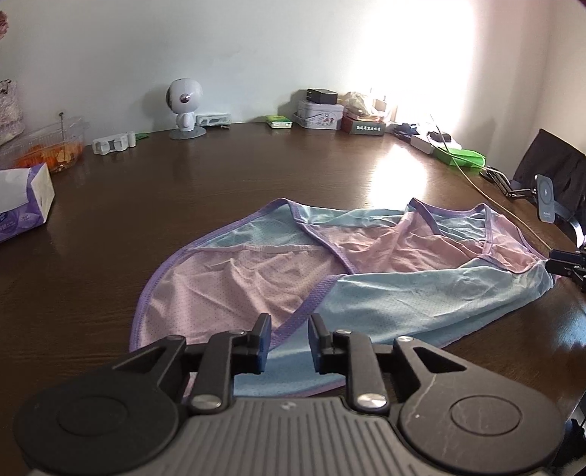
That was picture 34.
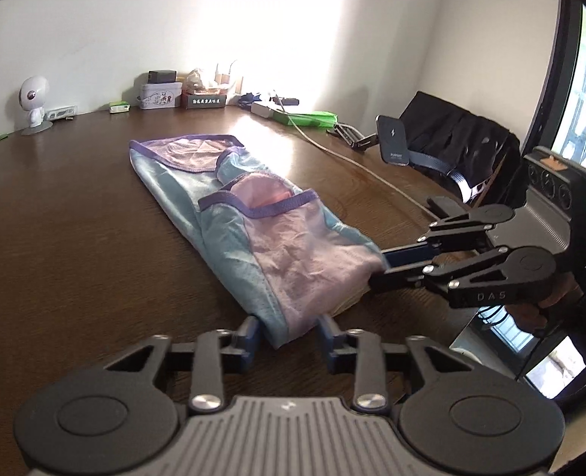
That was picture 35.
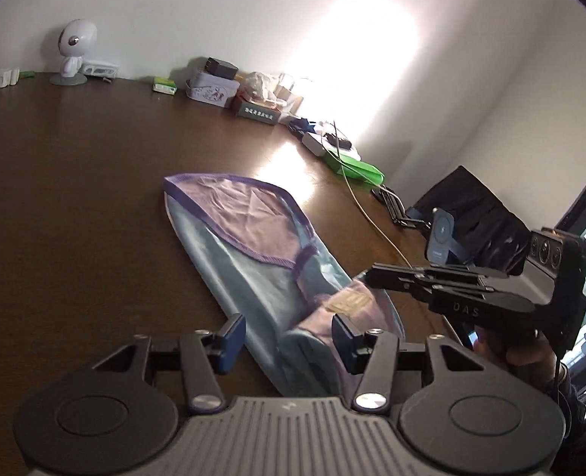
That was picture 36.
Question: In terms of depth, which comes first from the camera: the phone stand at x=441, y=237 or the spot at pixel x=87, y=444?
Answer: Closer: the spot at pixel x=87, y=444

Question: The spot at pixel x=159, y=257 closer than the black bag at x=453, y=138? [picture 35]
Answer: yes

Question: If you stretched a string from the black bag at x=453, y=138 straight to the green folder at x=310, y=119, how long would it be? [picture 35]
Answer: Estimated: 0.519 m.

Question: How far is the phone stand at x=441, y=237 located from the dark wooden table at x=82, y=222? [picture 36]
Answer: It's about 0.503 m.

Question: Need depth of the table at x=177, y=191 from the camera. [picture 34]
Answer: I'd estimate 0.375 m.

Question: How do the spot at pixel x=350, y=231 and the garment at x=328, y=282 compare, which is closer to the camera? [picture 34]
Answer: the garment at x=328, y=282

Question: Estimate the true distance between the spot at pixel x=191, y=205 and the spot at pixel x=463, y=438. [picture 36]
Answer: ~0.272 m

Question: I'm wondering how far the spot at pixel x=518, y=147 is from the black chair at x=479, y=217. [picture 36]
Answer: Close to 0.529 m.

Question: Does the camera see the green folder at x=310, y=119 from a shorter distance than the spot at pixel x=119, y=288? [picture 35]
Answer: no

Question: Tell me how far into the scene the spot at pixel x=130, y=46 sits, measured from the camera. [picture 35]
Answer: Depth: 0.505 m.

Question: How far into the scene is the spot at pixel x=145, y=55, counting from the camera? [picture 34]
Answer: Looks like 0.496 m.

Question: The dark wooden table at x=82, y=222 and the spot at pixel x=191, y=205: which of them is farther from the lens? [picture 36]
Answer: The spot at pixel x=191, y=205 is further.

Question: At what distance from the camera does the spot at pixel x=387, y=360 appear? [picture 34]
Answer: The depth is 0.088 m.

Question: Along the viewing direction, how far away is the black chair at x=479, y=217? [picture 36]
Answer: 0.817 m or so.

